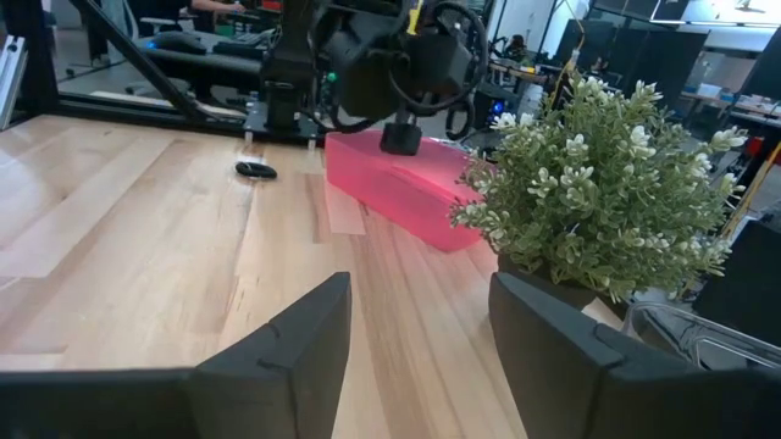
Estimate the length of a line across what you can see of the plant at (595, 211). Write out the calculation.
True size: about 12.8 cm
Opposite edges: (576, 280), (628, 97)
Size in pixels = sqrt((628 - 576)^2 + (280 - 97)^2) = 190 px
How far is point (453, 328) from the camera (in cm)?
34.9
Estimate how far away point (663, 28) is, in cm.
395.1
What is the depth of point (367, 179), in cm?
52.9
